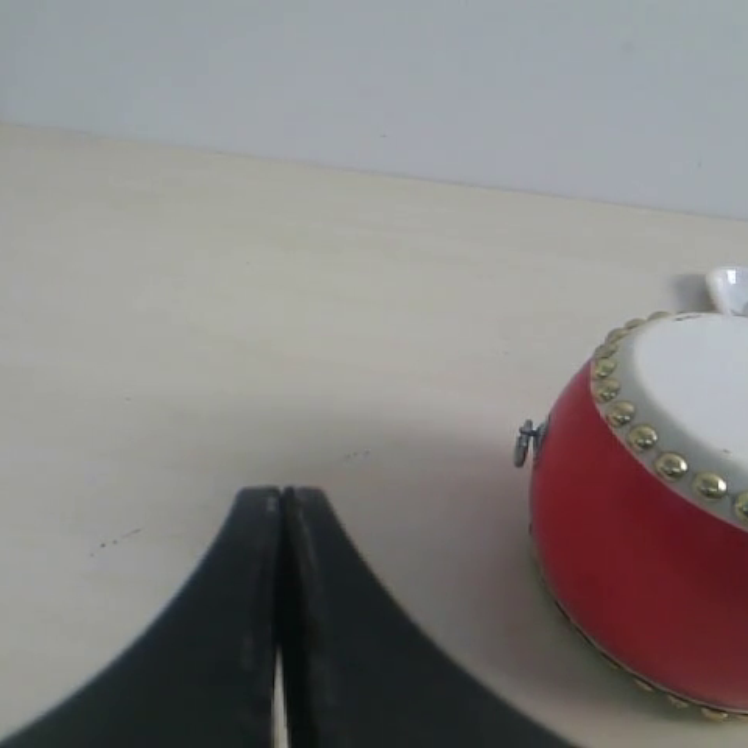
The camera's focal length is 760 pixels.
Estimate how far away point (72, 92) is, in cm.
69.2
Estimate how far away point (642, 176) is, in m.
0.661
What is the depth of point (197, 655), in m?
0.072
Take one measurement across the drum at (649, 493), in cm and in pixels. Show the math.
Physical size: about 13.3 cm
Edges: (649, 317), (649, 684)
Apparent size = 684 - 317 = 367 px
